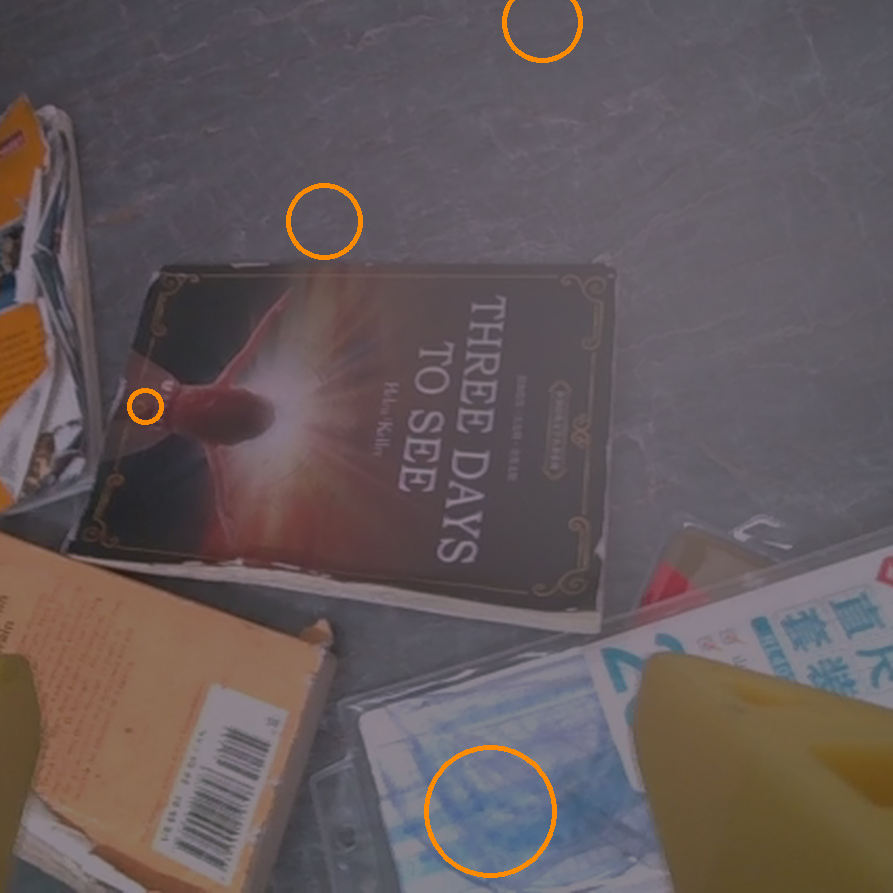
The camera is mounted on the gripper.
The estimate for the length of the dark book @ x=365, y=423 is 0.21 metres.
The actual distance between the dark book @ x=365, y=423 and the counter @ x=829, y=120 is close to 0.23 metres.
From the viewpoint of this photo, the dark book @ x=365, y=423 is 0.33 metres away.
